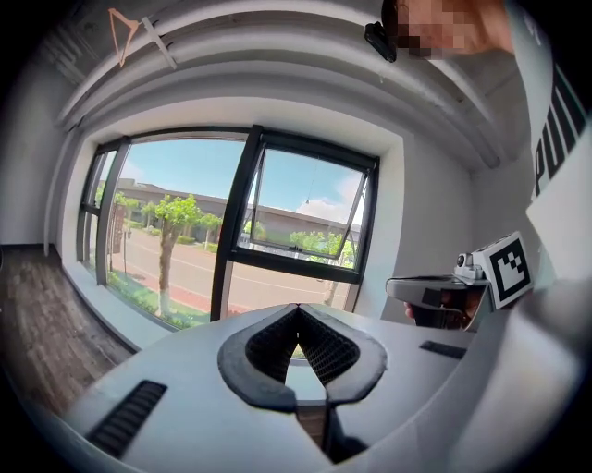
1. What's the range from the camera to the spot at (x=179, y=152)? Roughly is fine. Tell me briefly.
86 centimeters from the camera.
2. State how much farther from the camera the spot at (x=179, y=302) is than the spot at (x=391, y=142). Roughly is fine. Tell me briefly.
My estimate is 18 centimeters.
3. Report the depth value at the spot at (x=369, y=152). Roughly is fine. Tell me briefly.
88 centimeters from the camera.
